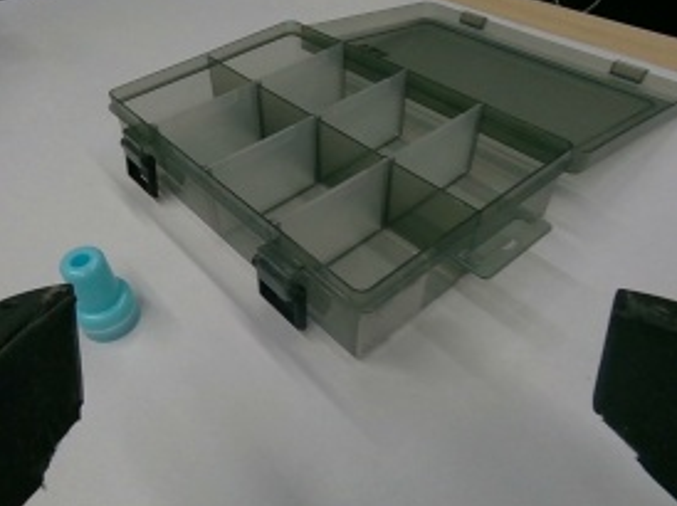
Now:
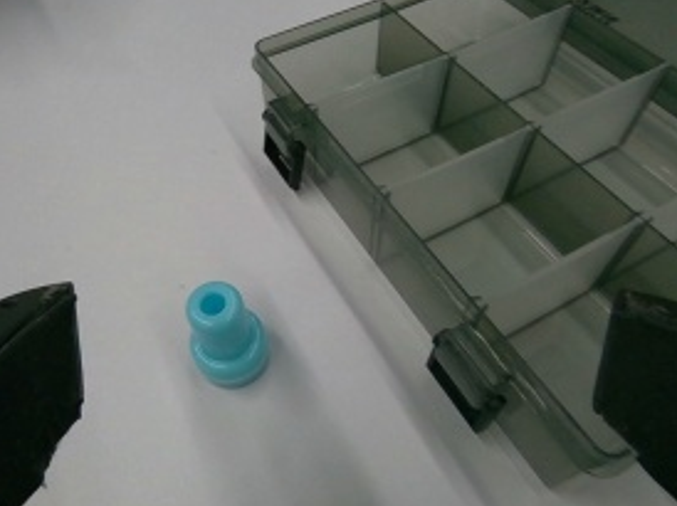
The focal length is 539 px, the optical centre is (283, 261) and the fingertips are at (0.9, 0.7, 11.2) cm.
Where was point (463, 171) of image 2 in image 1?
[268, 153]
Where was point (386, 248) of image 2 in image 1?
[224, 219]
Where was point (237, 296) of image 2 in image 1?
[101, 255]
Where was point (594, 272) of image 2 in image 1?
[376, 211]
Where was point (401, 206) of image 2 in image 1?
[222, 178]
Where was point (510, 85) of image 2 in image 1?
[314, 103]
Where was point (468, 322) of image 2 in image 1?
[272, 241]
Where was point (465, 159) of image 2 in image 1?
[266, 142]
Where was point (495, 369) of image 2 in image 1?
[291, 264]
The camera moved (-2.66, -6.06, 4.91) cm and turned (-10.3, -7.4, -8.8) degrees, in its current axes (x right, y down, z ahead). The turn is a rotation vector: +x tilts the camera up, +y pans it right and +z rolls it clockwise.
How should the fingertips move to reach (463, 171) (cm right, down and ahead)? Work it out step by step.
Same point in image 1: (268, 153)
Lens distortion: small
Corrected for the turn = (268, 153) rotated by (10.3, 7.4, 8.8) degrees = (364, 51)
Parallax in y = 51 - 171 = -120 px
Pixels from centre = 51 - 261 = -210 px
Depth = (focal length × move down - pixels from centre × move ahead) / parallax = (539 × (-6.06) - (-210) × 4.91) / (-120) = (-3266.34 - (-1031.1)) / (-120) = -2235.24 / (-120) = 18.6 cm
Right of the camera = (x - centre x) × depth / focal length = (463 - 283) × 18.6 / 539 = 6.2 cm
Down from the camera = (y - centre y) × depth / focal length = (171 - 261) × 18.6 / 539 = -3.1 cm
Offset = (right, down, depth) - fingertips = (6.2, -3.1, 18.6) - (0.9, 0.7, 11.2) = (5.3, -3.8, 7.4) cm
If I closed now, would that point be between the fingertips? no
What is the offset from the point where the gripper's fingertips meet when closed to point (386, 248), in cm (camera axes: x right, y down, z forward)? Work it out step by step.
Same point in image 1: (224, 219)
Lens distortion: small
Corrected for the turn = (224, 219) rotated by (10.3, 7.4, 8.8) degrees = (308, 116)
Parallax in y = 116 - 248 = -132 px
Pixels from centre = 116 - 261 = -145 px
Depth = (focal length × move down - pixels from centre × move ahead) / parallax = (539 × (-6.06) - (-145) × 4.91) / (-132) = (-3266.34 - (-711.95)) / (-132) = -2554.39 / (-132) = 19.4 cm
Right of the camera = (x - centre x) × depth / focal length = (386 - 283) × 19.4 / 539 = 3.7 cm
Down from the camera = (y - centre y) × depth / focal length = (248 - 261) × 19.4 / 539 = -0.5 cm
Offset = (right, down, depth) - fingertips = (3.7, -0.5, 19.4) - (0.9, 0.7, 11.2) = (2.8, -1.2, 8.2) cm
If I closed now, would that point be between the fingertips? no
